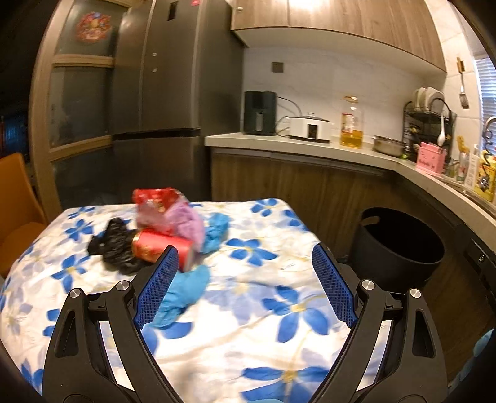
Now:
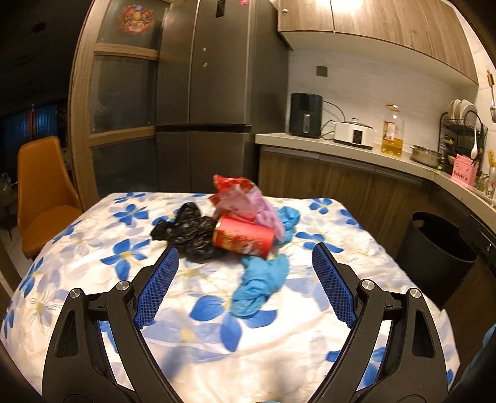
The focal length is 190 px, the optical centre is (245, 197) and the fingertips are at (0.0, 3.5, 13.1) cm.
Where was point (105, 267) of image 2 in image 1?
[55, 281]
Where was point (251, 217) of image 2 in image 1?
[168, 229]
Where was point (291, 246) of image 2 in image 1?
[218, 256]
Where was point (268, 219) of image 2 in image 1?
[187, 229]
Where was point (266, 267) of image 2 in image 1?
[181, 279]
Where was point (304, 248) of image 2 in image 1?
[231, 256]
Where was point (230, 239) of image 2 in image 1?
[147, 253]
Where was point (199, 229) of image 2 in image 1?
[125, 243]
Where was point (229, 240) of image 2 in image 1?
[146, 253]
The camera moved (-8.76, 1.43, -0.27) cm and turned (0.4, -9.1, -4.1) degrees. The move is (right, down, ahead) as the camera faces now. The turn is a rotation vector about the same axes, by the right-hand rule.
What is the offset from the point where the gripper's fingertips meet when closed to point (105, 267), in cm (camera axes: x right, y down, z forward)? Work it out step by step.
In image 1: (55, 281)
Lens distortion: too large to triangulate
Depth by eye ≈ 22.4 cm
Right of the camera ≈ -22.3 cm
Down from the camera ≈ 11.1 cm
Offset = (right, down, depth) - fingertips = (-22.3, 11.1, 22.4) - (0.0, 3.5, 13.1) = (-22.3, 7.6, 9.3) cm
Between the fingers? no
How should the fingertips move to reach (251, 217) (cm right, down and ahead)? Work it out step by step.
In image 1: (168, 229)
Lens distortion: too large to triangulate
Depth by eye ≈ 28.8 cm
Right of the camera = (x - centre x) * depth / focal length = (251 - 245) * 28.8 / 190 = 0.9 cm
Down from the camera = (y - centre y) * depth / focal length = (217 - 197) * 28.8 / 190 = 3.0 cm
Offset = (right, down, depth) - fingertips = (0.9, 3.0, 28.8) - (0.0, 3.5, 13.1) = (0.9, -0.5, 15.7) cm
Between the fingers? no
